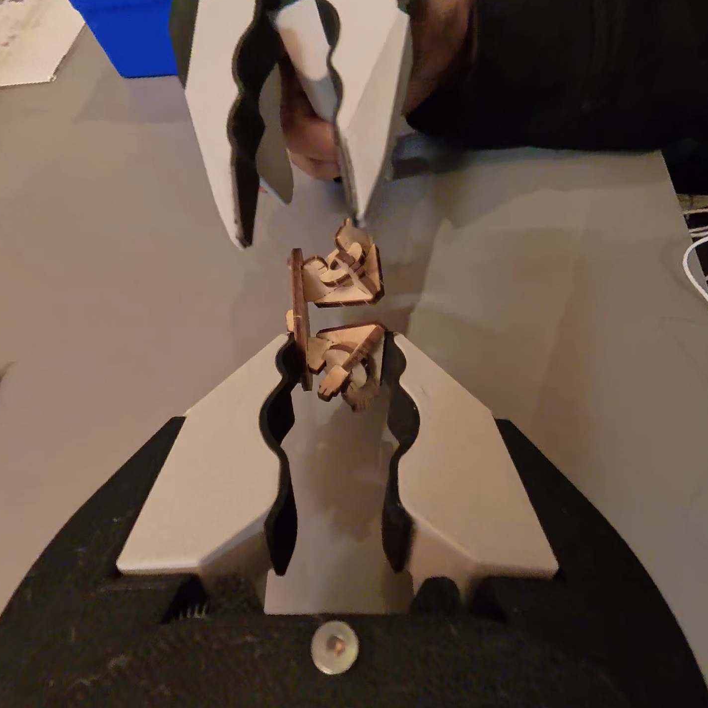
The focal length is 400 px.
Which is nearer to us in this shot, the desk at column 72, row 259 or the wooden assembly at column 345, row 288? Use a full sentence. In the depth comparison of the desk at column 72, row 259 and the wooden assembly at column 345, row 288, the closer one is the wooden assembly.
How far is the wooden assembly at column 345, row 288 away from the desk at column 72, row 259? Use a full sentence. Going straight from the wooden assembly at column 345, row 288 to the desk at column 72, row 259 covers 22.1 cm.
Tell me the distance from the camera to the spot at column 128, row 144. Use a full sentence. In this image, the depth of the spot at column 128, row 144 is roughly 31.3 cm.
Of the spot at column 547, row 578 and the spot at column 484, row 379, which one is farther from the camera? Use a full sentence. Depth comparison of the spot at column 484, row 379 and the spot at column 547, row 578: the farther is the spot at column 484, row 379.
